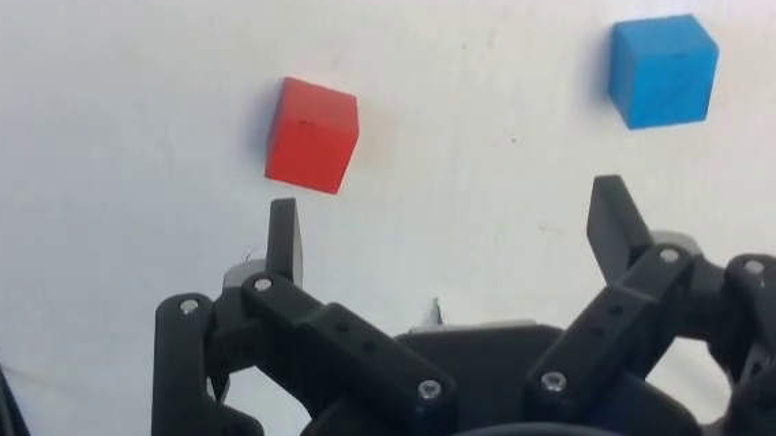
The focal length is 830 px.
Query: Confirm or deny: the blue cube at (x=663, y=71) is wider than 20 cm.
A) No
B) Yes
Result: A) No
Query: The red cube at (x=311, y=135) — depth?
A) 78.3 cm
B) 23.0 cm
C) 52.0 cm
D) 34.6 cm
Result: C) 52.0 cm
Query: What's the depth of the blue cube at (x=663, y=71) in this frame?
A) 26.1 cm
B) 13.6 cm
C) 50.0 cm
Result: C) 50.0 cm
